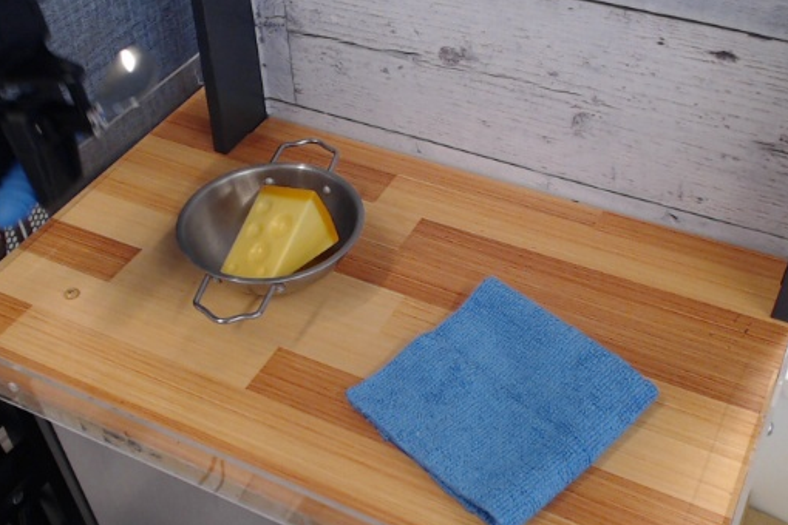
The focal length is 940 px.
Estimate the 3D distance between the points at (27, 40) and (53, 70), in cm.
2.9
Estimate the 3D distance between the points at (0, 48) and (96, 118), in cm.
4.7
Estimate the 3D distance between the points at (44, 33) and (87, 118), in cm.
5.2
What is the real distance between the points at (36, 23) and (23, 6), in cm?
1.0
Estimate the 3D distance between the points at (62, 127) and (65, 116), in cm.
0.7
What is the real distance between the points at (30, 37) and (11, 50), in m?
0.013
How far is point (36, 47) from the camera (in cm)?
40.8
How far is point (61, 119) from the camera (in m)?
0.402
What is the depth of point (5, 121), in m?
0.414
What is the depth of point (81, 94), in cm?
39.4
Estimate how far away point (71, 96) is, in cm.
39.3
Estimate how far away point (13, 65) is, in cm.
39.8
